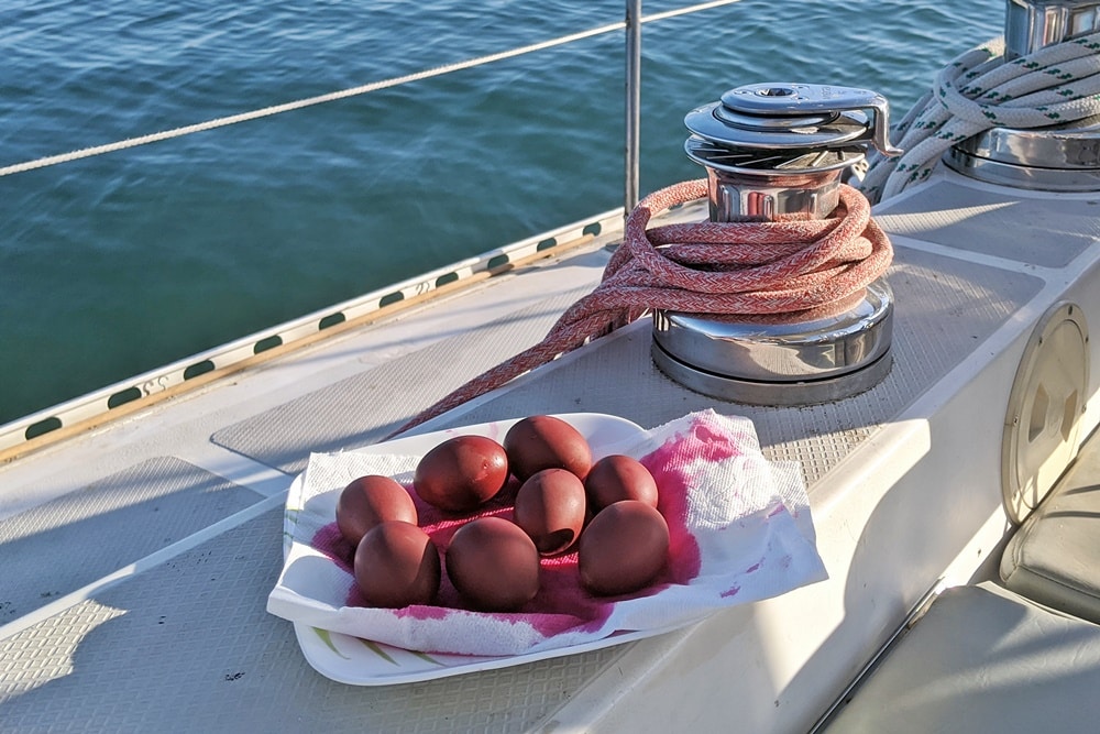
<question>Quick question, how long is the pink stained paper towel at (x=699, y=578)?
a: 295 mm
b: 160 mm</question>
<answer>a</answer>
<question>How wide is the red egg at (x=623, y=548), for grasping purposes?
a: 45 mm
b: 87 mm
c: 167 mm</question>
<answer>a</answer>
